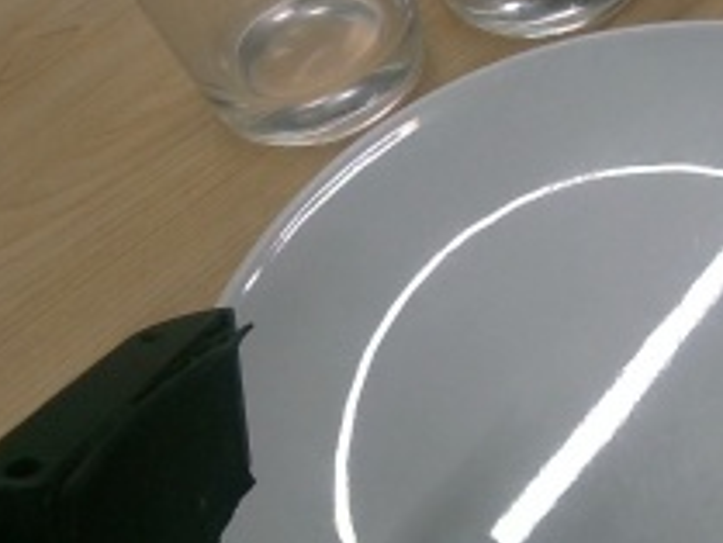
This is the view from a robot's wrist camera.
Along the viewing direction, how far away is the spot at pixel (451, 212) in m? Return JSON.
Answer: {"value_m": 0.169}
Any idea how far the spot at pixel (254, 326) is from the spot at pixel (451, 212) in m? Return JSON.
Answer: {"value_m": 0.049}
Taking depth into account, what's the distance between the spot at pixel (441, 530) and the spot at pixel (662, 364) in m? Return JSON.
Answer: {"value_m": 0.054}
